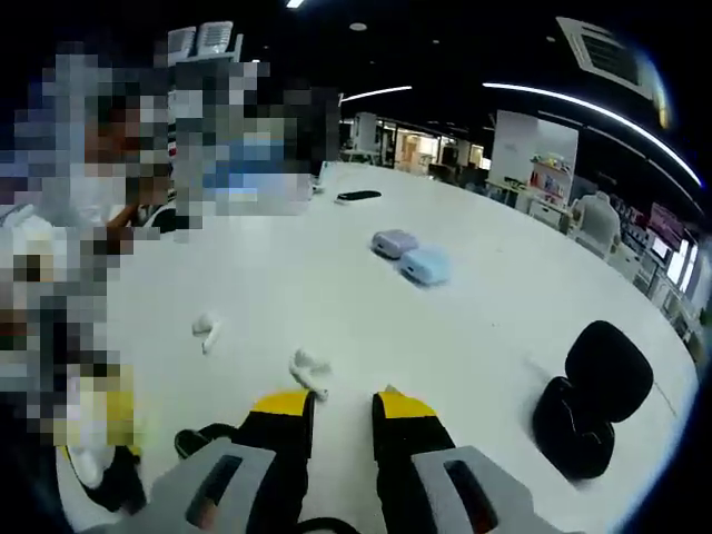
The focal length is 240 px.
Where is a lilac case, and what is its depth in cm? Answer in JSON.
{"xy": [392, 244], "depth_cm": 26.2}
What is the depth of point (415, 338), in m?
0.17
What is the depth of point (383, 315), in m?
0.19
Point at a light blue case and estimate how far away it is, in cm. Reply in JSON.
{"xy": [426, 266], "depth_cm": 22.0}
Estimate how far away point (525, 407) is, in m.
0.11
